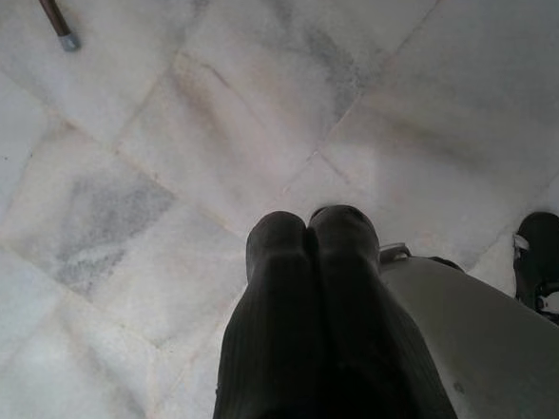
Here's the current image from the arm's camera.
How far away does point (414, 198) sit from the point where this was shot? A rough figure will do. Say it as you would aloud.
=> Sixty-one centimetres
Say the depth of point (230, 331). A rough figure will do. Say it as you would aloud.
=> Seven centimetres
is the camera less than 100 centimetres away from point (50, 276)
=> Yep
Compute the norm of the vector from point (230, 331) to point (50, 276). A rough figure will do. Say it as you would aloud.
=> Seventy-two centimetres
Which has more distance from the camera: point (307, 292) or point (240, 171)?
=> Point (240, 171)
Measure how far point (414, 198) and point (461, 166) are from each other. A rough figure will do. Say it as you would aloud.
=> Nine centimetres
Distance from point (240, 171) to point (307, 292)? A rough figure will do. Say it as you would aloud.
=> Fifty-seven centimetres
